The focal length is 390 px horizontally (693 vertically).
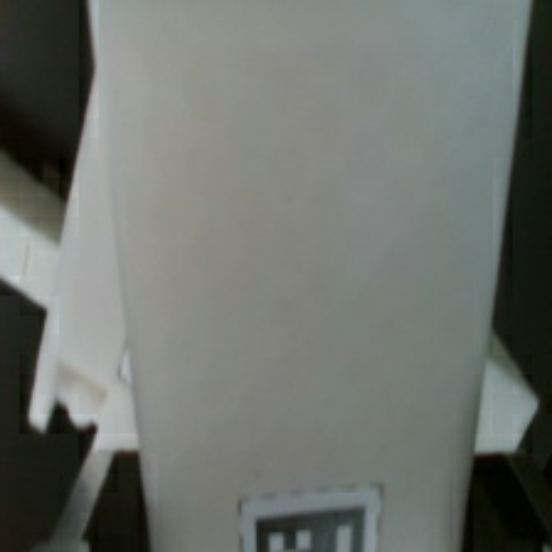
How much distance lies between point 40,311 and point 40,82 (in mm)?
76

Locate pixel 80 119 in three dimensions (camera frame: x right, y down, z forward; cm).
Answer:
(-10.6, -4.6, 20.8)

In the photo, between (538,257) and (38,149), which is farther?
(538,257)

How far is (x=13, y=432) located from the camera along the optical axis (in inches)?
9.77

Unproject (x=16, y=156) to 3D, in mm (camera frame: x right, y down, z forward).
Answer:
(-142, -35, 210)

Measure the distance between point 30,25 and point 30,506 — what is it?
0.579 feet

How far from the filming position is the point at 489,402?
0.344ft

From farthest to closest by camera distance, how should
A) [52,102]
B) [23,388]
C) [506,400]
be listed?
[23,388]
[52,102]
[506,400]

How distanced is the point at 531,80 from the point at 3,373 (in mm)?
327

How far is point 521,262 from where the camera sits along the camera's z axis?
0.815 feet

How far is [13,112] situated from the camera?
0.205m

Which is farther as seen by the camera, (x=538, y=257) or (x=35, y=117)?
(x=538, y=257)

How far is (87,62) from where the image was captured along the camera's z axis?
203mm

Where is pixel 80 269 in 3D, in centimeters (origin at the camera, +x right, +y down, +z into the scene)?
(-5.0, 0.0, 9.7)

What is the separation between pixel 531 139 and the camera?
230 millimetres

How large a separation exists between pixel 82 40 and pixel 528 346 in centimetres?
29.2

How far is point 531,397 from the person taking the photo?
10.5 cm

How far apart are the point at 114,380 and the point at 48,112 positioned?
144mm

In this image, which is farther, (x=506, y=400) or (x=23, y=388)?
(x=23, y=388)

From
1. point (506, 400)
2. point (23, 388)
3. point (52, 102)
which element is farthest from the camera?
point (23, 388)

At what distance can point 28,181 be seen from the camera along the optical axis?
204 millimetres

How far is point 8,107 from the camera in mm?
204
